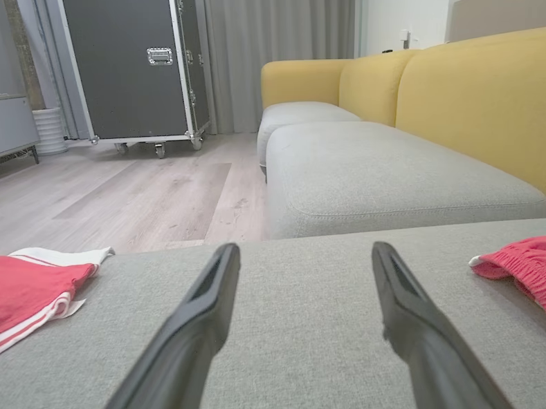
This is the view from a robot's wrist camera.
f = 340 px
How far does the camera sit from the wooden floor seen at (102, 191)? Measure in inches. 76.6 inches.
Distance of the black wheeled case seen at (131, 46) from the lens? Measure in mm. 2386 millimetres.
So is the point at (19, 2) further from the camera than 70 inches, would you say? Yes.
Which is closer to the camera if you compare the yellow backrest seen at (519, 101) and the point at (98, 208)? The yellow backrest seen at (519, 101).
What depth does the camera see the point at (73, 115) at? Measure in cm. 355.8 centimetres.
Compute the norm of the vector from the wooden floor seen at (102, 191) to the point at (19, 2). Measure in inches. 97.2 inches.
